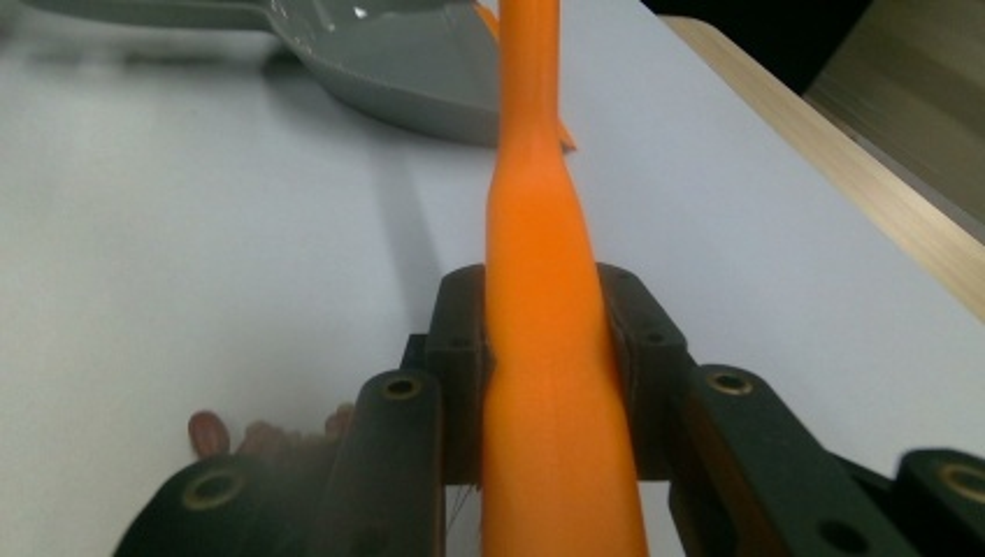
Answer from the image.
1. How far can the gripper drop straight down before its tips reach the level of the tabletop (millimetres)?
~56 mm.
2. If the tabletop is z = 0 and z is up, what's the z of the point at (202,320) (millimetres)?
~0 mm.
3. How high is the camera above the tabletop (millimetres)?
~142 mm.
